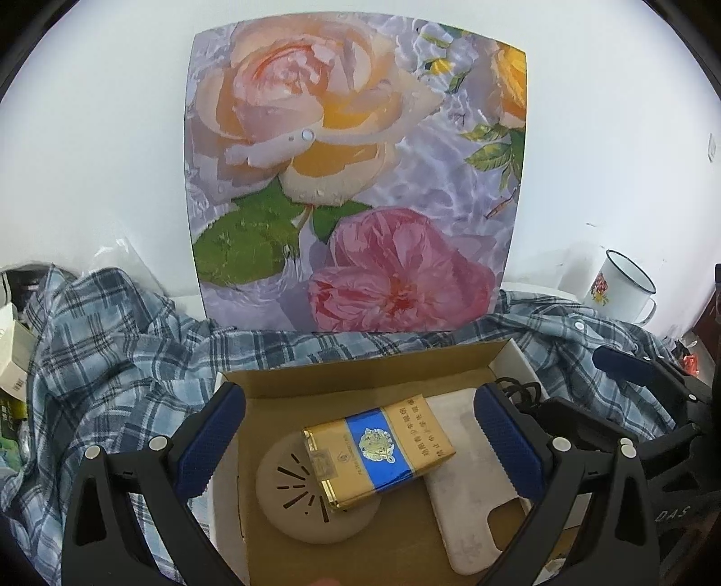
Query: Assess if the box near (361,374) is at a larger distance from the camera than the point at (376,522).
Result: yes
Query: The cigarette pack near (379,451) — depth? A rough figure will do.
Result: It's about 14 centimetres away.
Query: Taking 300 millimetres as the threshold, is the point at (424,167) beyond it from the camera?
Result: no
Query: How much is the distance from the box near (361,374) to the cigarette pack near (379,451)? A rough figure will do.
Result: Just about 6 centimetres.
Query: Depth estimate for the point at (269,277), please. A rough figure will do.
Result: Roughly 23 centimetres from the viewpoint.
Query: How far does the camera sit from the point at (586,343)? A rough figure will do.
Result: Approximately 22 centimetres.
